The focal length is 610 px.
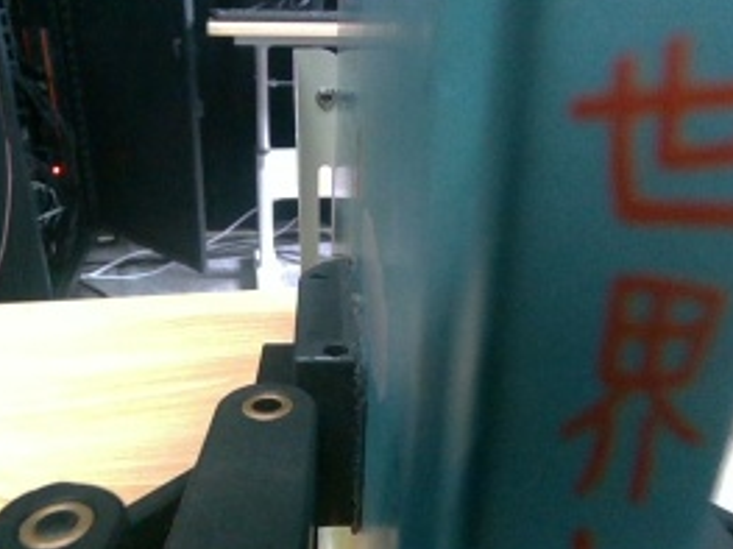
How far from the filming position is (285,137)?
1804mm

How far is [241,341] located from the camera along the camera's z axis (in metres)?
0.362

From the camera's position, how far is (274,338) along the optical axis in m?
0.369

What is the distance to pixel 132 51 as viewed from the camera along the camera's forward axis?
1.523 meters

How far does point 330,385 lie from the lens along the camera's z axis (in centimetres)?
9.3

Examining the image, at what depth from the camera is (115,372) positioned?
0.326 metres

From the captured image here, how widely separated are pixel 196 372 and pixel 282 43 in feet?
3.657

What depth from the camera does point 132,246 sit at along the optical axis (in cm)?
197.8

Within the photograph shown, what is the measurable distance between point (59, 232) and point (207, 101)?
55.6cm

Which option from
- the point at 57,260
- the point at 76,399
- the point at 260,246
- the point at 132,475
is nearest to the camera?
the point at 132,475

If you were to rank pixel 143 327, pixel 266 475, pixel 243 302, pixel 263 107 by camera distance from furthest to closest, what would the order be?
pixel 263 107
pixel 243 302
pixel 143 327
pixel 266 475

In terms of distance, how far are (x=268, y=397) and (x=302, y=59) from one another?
21.6 centimetres

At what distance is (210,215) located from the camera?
6.187 feet

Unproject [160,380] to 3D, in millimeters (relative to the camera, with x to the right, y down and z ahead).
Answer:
(-113, 58, 321)

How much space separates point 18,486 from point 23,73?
5.797 feet

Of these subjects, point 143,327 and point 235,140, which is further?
point 235,140

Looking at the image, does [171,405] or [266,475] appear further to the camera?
[171,405]

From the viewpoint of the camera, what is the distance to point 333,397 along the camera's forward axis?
0.093 metres

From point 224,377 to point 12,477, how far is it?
0.113 metres

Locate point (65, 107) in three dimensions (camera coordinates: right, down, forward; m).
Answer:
(-0.888, -0.493, 1.727)

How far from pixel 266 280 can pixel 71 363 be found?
4.758 feet

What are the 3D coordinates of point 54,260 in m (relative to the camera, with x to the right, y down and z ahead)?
(-0.804, -0.036, 1.498)

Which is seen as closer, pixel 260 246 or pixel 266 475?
pixel 266 475
